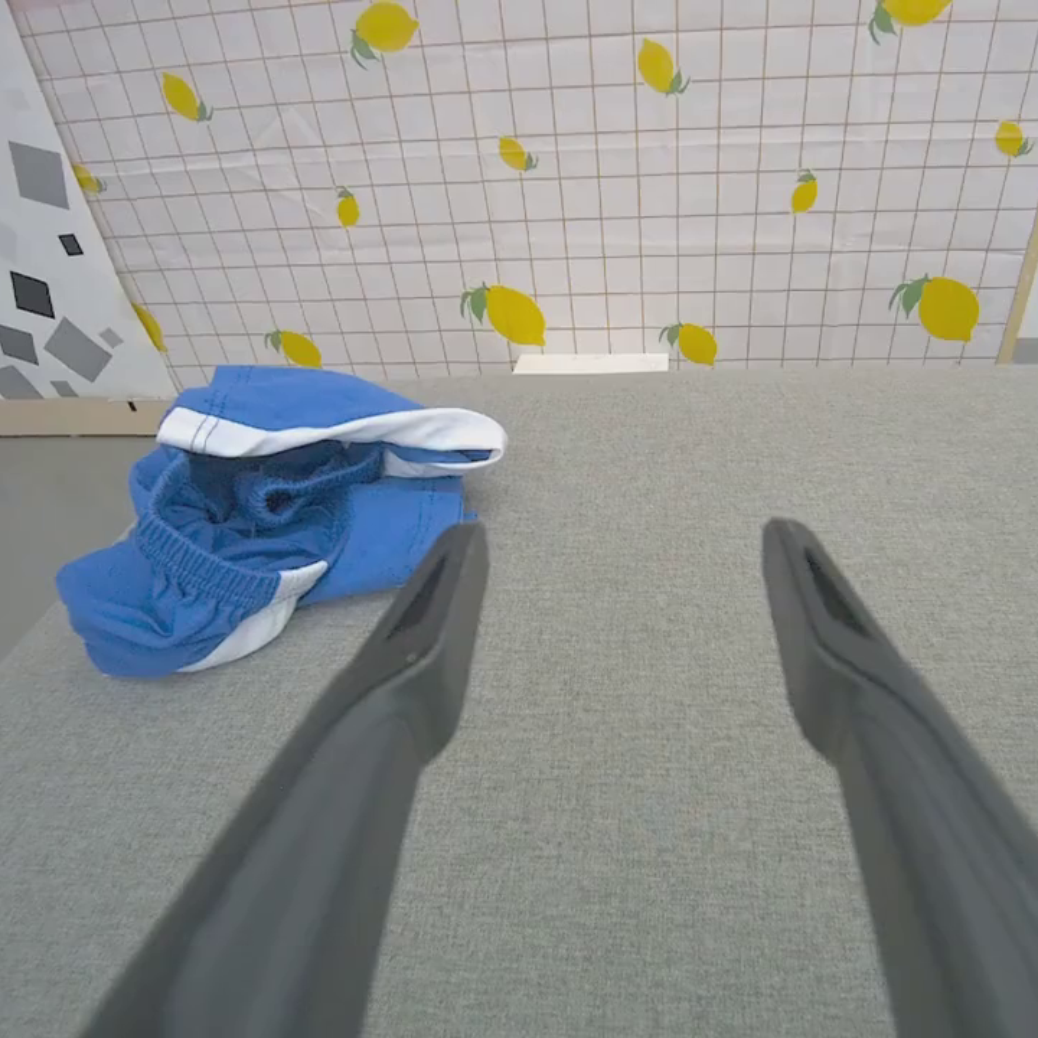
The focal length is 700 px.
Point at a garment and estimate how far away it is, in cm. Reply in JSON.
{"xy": [300, 480], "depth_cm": 32.5}
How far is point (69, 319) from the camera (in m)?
1.048
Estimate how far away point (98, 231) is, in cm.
96.0
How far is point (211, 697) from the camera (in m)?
0.280
